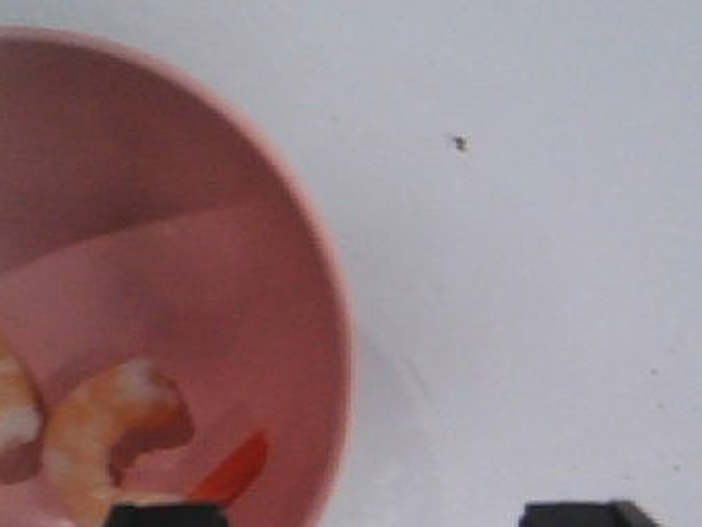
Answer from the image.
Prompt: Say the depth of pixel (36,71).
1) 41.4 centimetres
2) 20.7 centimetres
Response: 2

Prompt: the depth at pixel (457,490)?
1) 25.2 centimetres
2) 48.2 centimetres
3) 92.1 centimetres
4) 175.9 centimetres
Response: 1

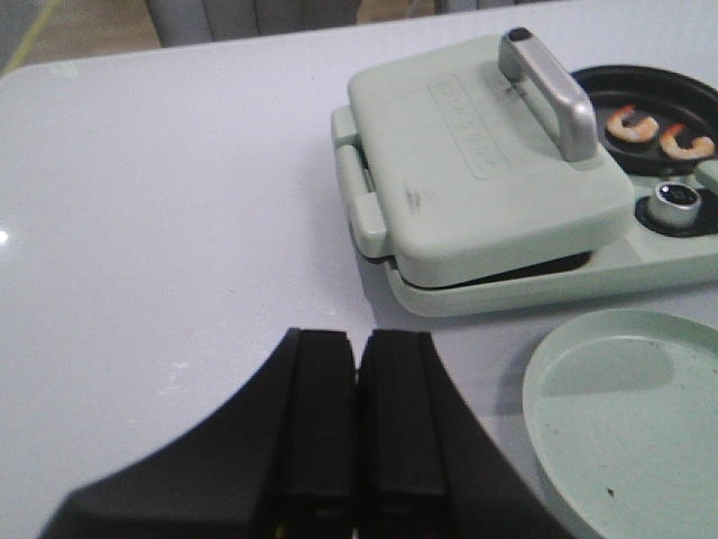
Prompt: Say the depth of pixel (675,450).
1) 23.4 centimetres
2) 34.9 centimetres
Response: 2

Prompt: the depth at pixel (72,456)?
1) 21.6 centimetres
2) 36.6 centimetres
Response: 2

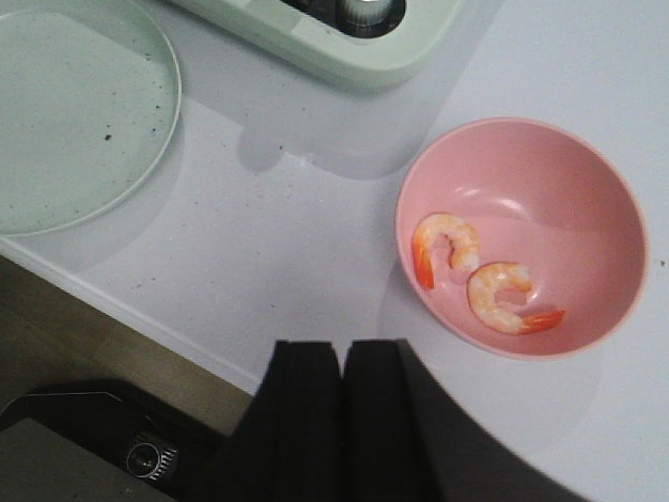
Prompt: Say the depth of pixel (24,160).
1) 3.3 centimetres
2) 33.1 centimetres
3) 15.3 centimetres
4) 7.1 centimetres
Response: 2

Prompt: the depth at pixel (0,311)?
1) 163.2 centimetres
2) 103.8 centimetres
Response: 2

